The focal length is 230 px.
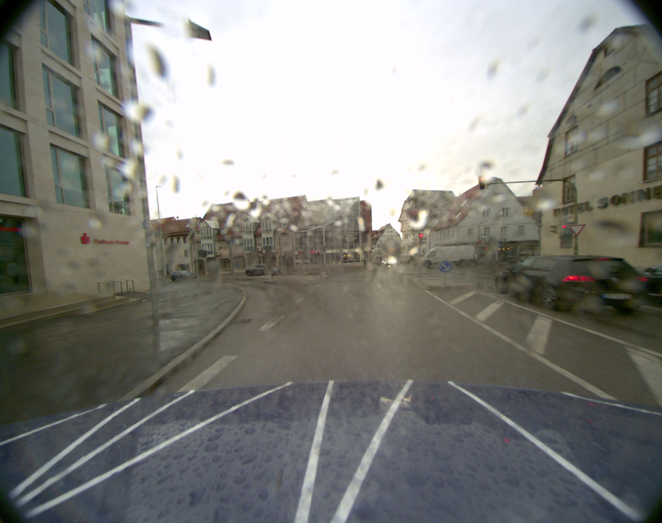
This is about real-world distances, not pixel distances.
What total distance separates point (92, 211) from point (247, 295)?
1018cm

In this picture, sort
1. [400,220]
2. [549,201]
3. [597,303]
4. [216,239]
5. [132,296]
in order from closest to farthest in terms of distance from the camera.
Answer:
[597,303]
[132,296]
[549,201]
[216,239]
[400,220]

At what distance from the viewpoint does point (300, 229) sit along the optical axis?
4073 cm

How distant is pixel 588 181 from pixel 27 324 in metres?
25.9

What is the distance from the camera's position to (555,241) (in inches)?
659

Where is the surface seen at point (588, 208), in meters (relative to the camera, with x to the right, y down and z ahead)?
(15.18, -3.29, 13.76)

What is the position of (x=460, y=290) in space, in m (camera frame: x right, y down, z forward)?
(5.37, 1.10, 9.76)

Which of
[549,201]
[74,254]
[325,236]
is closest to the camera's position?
[74,254]

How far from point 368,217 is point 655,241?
3489 cm

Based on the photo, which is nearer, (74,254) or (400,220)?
(74,254)

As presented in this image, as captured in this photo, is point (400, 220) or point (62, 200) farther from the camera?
point (400, 220)

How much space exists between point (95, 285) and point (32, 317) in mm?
7800

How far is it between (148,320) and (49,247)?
30.1ft

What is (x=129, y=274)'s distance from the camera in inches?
608

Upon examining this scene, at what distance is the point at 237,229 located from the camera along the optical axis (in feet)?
141

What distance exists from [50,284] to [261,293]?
962 centimetres

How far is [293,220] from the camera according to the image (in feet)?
131

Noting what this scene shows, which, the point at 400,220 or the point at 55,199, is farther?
the point at 400,220

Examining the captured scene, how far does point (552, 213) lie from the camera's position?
55.6 feet

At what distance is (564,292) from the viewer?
19.0ft

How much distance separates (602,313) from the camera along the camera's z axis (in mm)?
5846

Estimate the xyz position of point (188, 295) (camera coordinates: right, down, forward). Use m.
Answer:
(-8.10, 1.77, 13.13)

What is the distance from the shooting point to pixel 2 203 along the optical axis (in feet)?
31.2
